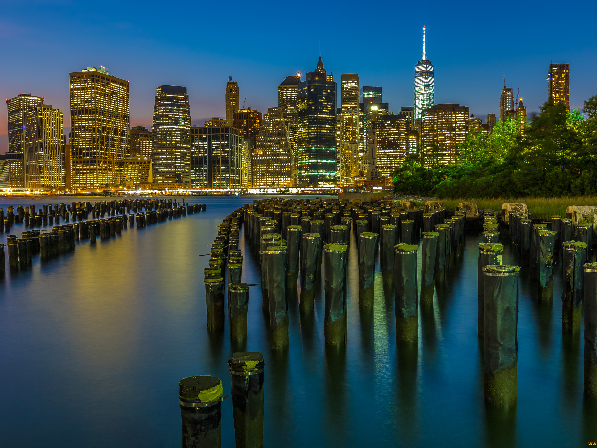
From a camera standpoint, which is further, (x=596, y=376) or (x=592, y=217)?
(x=592, y=217)

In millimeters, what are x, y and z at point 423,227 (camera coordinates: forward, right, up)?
(19257, 5465, -162)

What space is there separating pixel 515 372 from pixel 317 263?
25.6ft

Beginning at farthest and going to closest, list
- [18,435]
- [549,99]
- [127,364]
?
[549,99], [127,364], [18,435]

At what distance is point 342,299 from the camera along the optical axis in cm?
722

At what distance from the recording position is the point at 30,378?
22.4 feet

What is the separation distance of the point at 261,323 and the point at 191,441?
539 cm

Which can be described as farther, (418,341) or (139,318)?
(139,318)

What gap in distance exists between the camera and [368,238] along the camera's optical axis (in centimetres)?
912

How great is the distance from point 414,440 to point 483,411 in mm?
1059

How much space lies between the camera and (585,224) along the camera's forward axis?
1203 cm

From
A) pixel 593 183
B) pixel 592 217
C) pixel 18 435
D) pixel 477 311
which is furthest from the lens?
pixel 593 183

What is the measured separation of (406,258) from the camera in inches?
280

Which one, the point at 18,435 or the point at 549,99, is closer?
the point at 18,435

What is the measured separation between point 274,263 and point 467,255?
12244mm

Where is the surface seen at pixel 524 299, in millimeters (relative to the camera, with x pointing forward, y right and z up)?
(10623, 5452, -1819)

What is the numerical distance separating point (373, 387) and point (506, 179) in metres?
32.8

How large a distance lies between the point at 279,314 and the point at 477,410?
316 centimetres

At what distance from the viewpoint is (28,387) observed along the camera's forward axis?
21.4 ft

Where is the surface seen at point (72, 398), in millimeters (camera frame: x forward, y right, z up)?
(6163, -3135, -2421)

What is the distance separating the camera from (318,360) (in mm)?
7134

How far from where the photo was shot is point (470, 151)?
6463 cm

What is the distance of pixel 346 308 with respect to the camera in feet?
25.9
